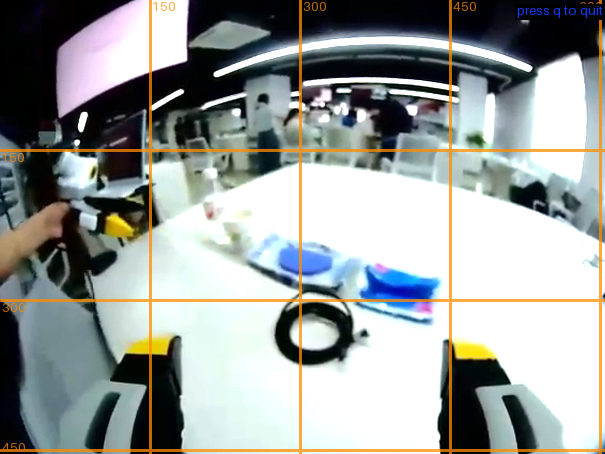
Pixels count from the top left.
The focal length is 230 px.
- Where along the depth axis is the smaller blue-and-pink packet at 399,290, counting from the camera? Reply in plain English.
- About 33.1 cm.
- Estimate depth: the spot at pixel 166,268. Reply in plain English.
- It's roughly 43.9 cm from the lens.
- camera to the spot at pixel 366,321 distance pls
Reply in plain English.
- Depth: 30.4 cm.
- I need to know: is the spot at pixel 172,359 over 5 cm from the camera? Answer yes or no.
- yes
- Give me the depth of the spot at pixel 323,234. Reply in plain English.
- Close to 53.8 cm.
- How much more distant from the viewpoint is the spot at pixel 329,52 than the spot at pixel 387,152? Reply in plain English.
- 179.5 cm more distance.
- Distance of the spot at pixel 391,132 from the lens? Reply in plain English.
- Roughly 245.8 cm.
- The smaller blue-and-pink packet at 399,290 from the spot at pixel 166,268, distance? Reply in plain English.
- That's roughly 47.6 cm.
